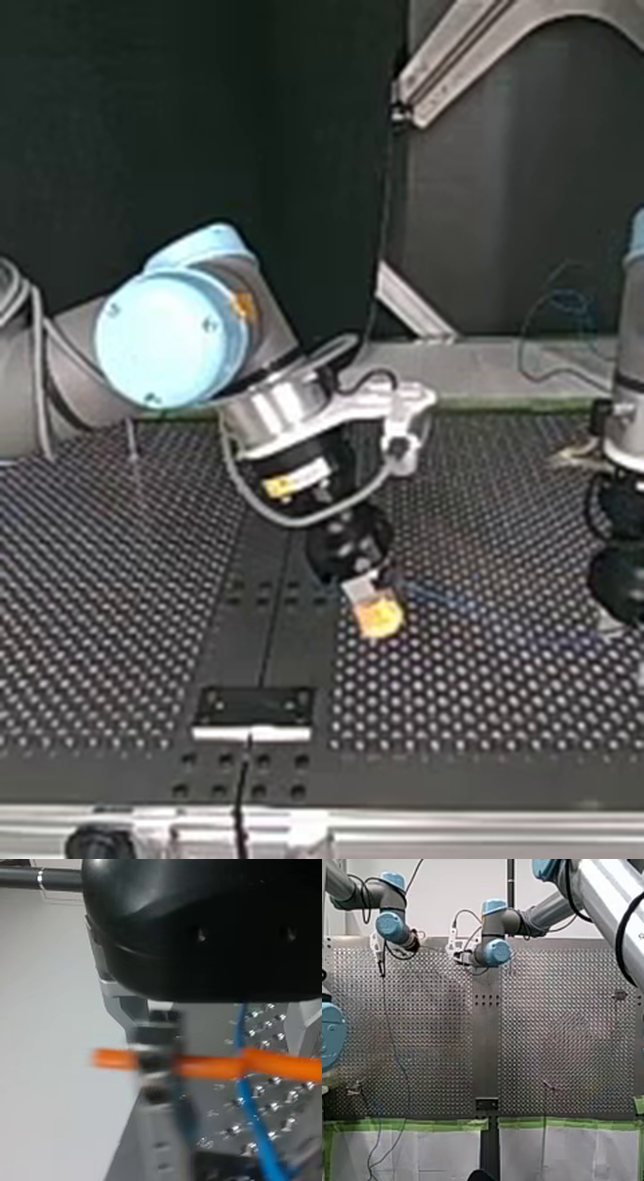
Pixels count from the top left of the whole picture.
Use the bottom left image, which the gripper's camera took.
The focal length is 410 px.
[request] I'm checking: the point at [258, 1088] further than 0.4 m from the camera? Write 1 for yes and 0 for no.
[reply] 0
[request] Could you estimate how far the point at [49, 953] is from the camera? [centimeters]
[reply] 169.0 cm
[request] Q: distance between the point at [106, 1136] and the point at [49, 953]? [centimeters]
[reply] 91.2 cm
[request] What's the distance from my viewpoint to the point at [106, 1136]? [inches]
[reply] 41.0 in
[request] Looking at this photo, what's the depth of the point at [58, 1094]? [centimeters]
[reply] 115.2 cm
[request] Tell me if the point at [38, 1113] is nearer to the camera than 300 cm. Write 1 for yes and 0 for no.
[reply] 1
